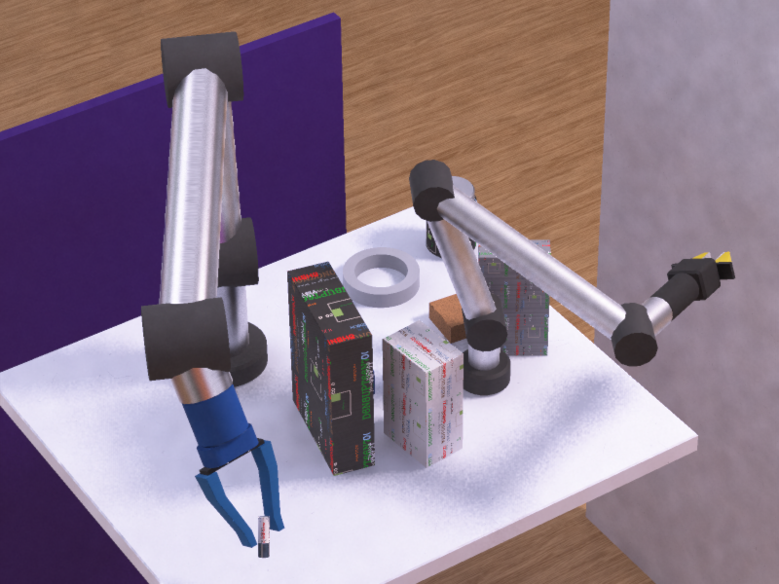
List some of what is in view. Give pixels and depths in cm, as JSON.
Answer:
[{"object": "battery", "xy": [263, 536], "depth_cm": 324.6}, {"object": "box", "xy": [331, 368], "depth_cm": 335.0}]

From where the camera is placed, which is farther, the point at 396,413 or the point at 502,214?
the point at 502,214

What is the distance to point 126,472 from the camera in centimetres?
347.4

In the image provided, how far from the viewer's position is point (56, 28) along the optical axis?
5.847m

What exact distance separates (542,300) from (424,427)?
0.917 feet

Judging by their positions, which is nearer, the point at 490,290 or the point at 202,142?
the point at 202,142

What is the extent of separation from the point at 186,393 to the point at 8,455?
99.2 centimetres

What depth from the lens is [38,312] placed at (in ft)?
13.028

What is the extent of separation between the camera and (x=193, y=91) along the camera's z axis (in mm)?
3369

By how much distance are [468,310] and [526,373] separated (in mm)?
162

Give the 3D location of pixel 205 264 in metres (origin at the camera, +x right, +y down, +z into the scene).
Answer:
(-0.222, -0.034, 3.213)

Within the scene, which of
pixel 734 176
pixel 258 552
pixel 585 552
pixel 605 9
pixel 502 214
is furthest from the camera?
pixel 605 9

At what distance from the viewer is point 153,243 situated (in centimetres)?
402.9

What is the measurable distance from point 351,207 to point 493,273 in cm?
177.1

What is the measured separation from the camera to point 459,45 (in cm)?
577.7

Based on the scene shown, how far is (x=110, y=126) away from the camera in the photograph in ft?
12.658

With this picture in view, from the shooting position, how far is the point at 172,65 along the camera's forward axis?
338.7 cm

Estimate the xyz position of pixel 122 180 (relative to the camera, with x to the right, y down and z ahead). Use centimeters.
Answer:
(-39.6, -16.5, 392.6)
